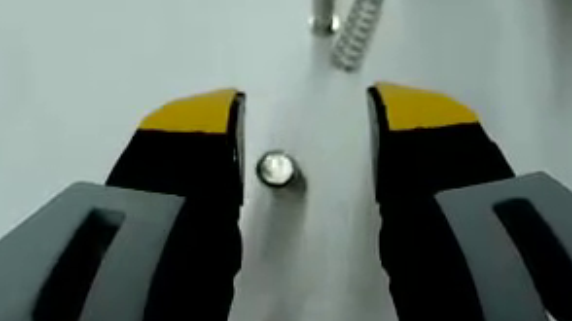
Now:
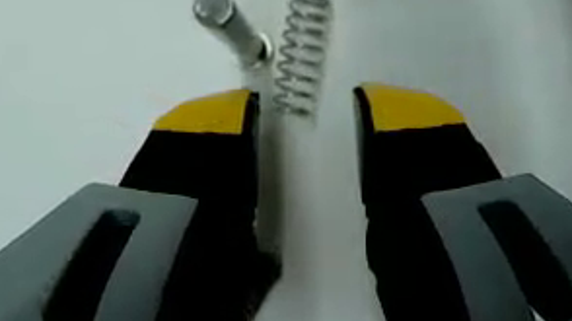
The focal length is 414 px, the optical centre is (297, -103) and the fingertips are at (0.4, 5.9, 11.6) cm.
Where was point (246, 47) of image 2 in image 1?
[325, 12]
